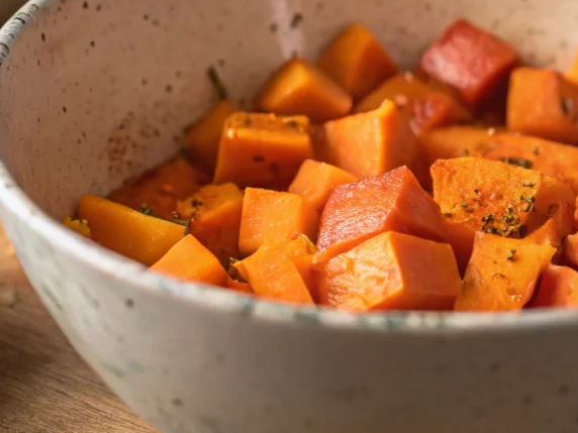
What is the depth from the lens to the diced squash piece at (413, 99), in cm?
66.0
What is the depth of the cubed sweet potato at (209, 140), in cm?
65.4
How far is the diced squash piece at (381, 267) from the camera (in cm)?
54.0
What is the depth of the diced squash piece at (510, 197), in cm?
59.1
